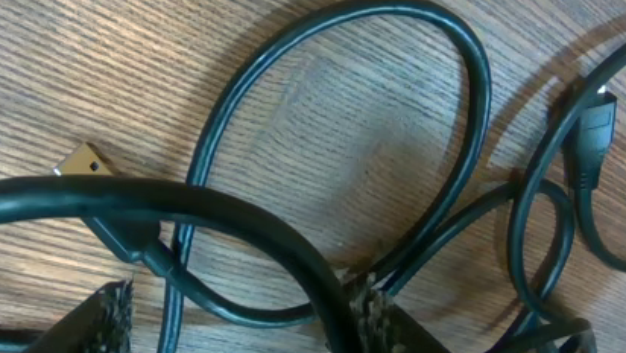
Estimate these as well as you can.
[request] From end to end, how long is the plug at (x=587, y=143)?
A) 3.9 cm B) 6.1 cm
[reply] A)
[request] From this vantage point, how far off is the plug at (x=587, y=143)?
A) 17.4 cm B) 36.5 cm
[reply] A)
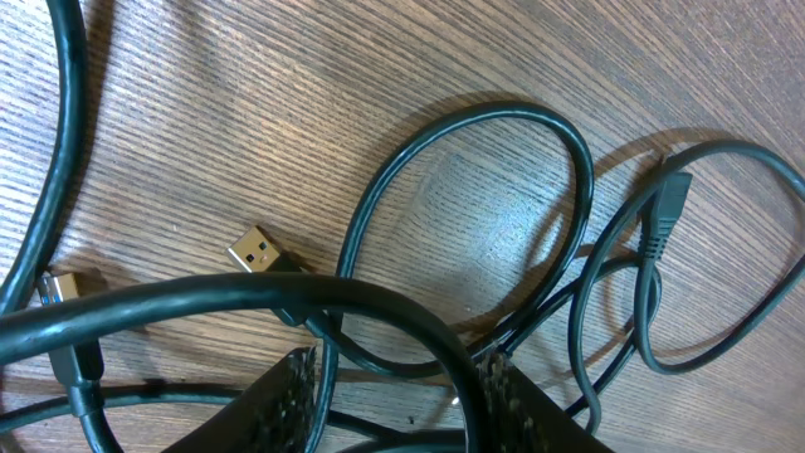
[request] From end to end, how long is the small plug at (x=663, y=208)?
A) 8.7 cm B) 0.9 cm C) 1.8 cm D) 4.0 cm
[reply] D)
[request] From this vantage point, how far off is the small plug at (x=663, y=208)?
A) 3.5 cm B) 1.6 cm C) 7.8 cm D) 17.0 cm
[reply] D)
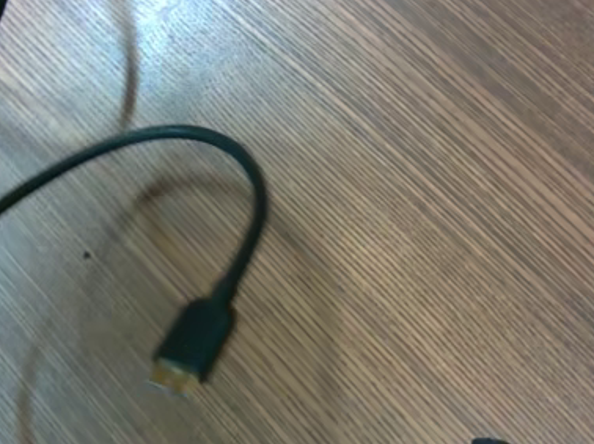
[request] From this vantage point, how far off is the small plug at (x=194, y=342)?
A) 14.6 cm B) 22.2 cm
[reply] B)
